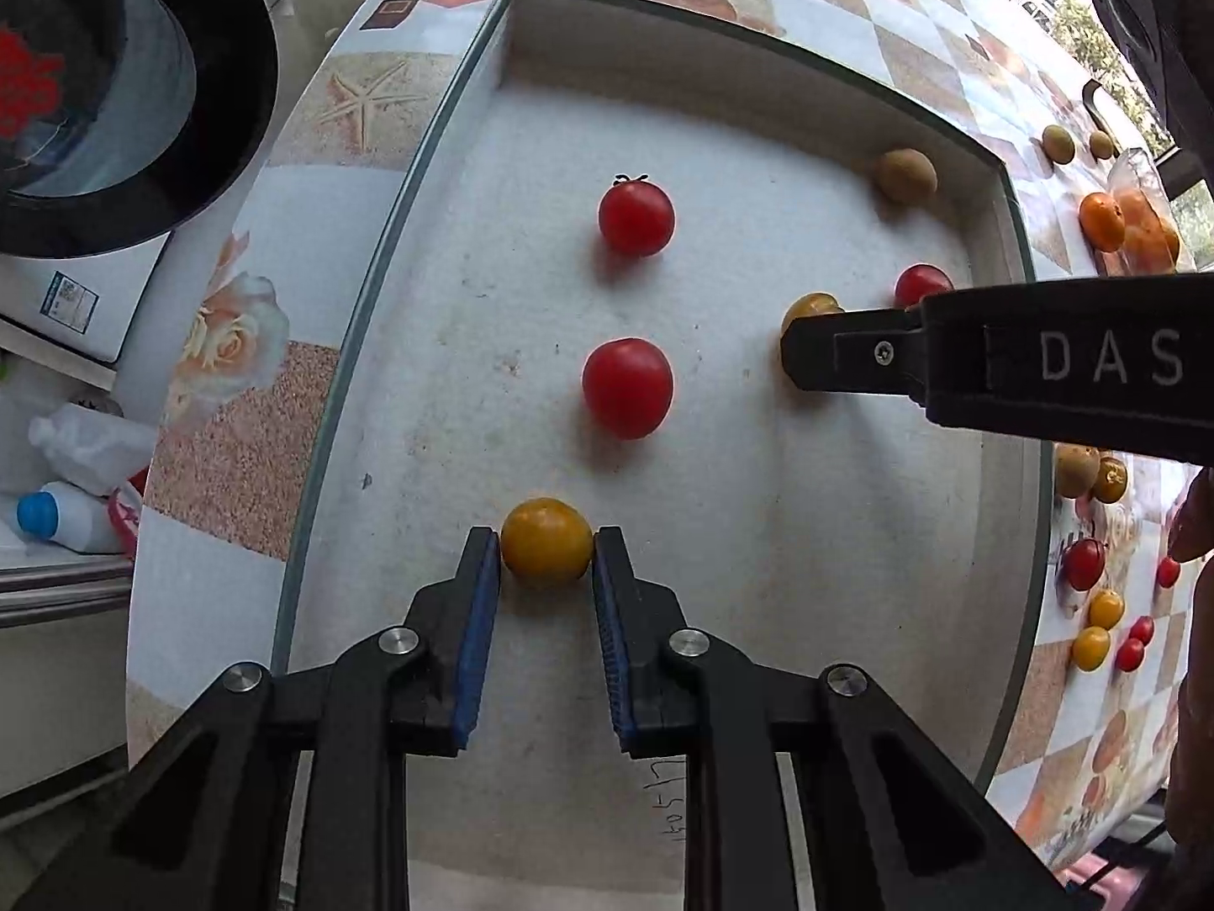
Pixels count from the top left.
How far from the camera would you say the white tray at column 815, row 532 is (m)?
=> Approx. 0.131 metres.
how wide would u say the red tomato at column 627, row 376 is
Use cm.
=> Approx. 2.2 centimetres.
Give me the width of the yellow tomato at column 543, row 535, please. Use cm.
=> Approx. 2.0 centimetres.
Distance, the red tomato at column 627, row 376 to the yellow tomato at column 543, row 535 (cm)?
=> Approx. 4.1 centimetres.
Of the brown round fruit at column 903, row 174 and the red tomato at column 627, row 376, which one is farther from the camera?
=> The brown round fruit.
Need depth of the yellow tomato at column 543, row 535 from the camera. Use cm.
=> Approx. 11.1 centimetres.
